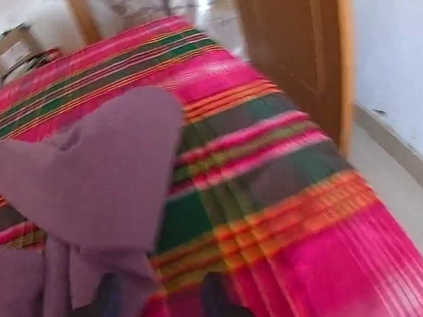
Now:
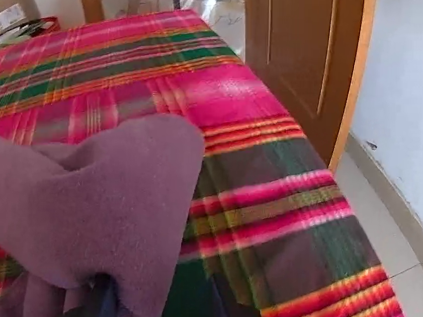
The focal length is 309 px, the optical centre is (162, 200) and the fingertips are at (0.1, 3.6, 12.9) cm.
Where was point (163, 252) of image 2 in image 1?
[149, 188]
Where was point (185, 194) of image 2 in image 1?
[165, 141]
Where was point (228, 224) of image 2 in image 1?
[216, 163]
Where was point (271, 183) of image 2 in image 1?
[249, 128]
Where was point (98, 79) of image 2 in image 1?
[103, 86]
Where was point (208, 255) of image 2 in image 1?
[201, 187]
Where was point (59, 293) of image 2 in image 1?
[68, 247]
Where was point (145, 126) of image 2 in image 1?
[123, 100]
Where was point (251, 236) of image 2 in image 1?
[236, 168]
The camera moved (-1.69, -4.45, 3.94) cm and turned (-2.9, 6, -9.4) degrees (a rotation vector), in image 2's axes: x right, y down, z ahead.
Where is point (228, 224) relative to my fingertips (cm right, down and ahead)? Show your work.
Same point in image 1: (216, 163)
Lens distortion: small
With the camera's turn undone = (216, 163) rotated by (2.9, -6, 9.4) degrees = (190, 154)
Parallax in y = 154 − 224 = -70 px
Pixels from centre = 154 − 200 = -46 px
Depth = (focal length × move down − pixels from centre × move ahead) ÷ parallax = (309 × (-4.45) − (-46) × 3.94) ÷ (-70) = (-1375.05 − (-181.24)) ÷ (-70) = -1193.81 ÷ (-70) = 17.1 cm
Right of the camera = (x − centre x) × depth ÷ focal length = (228 − 162) × 17.1 ÷ 309 = 3.7 cm
Down from the camera = (y − centre y) × depth ÷ focal length = (224 − 200) × 17.1 ÷ 309 = 1.3 cm
From the fingertips = (right, down, depth) − fingertips = (3.7, 1.3, 17.1) − (0.1, 3.6, 12.9) = (3.6, -2.3, 4.2) cm
Between the fingers? no
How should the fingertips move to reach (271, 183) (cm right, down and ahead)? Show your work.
Same point in image 1: (249, 128)
Lens distortion: small
With the camera's turn undone = (249, 128) rotated by (2.9, -6, 9.4) degrees = (228, 126)
Parallax in y = 126 − 183 = -57 px
Pixels from centre = 126 − 200 = -74 px
Depth = (focal length × move down − pixels from centre × move ahead) ÷ parallax = (309 × (-4.45) − (-74) × 3.94) ÷ (-57) = (-1375.05 − (-291.56)) ÷ (-57) = -1083.49 ÷ (-57) = 19.0 cm
Right of the camera ≈ 7.1 cm
Down from the camera ≈ -1.1 cm
From the fingertips = (right, down, depth) − fingertips = (7.1, -1.1, 19.0) − (0.1, 3.6, 12.9) = (7.0, -4.7, 6.1) cm
Between the fingers? no
